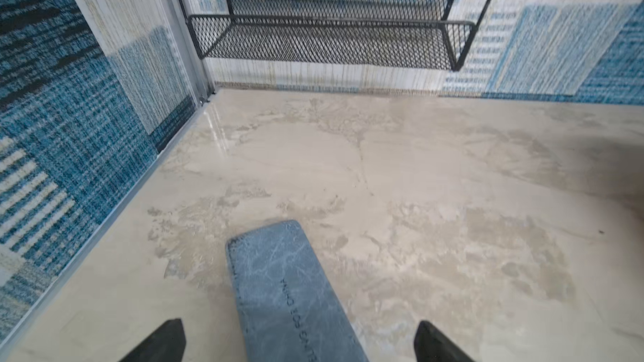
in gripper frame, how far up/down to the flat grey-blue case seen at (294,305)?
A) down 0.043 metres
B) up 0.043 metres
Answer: A)
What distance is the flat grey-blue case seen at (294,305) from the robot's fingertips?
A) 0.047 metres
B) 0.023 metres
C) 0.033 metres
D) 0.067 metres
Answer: D)
